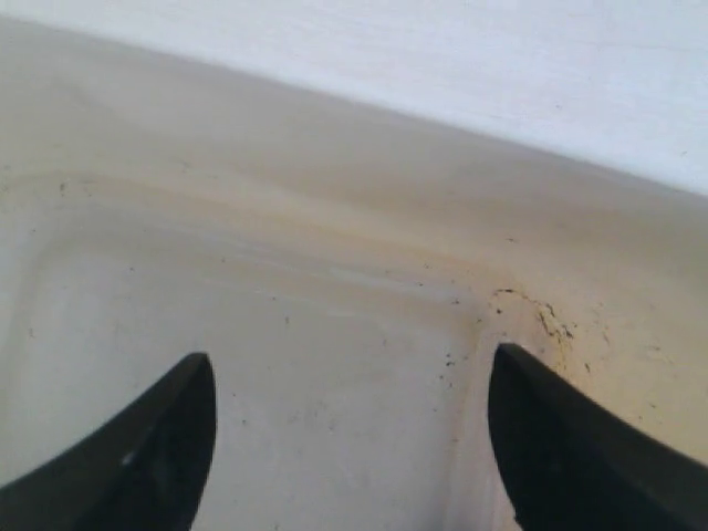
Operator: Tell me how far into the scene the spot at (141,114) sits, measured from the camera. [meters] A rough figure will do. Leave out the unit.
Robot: 0.21
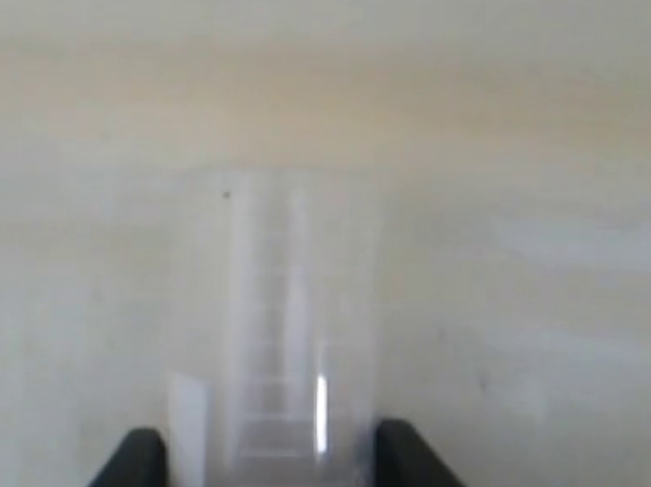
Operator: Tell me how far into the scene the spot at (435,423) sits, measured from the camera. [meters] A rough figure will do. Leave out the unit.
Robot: 0.13
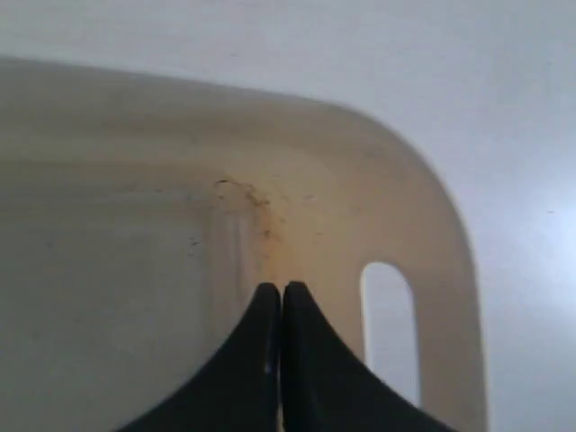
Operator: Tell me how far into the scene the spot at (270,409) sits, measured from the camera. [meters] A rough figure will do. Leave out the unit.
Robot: 0.07
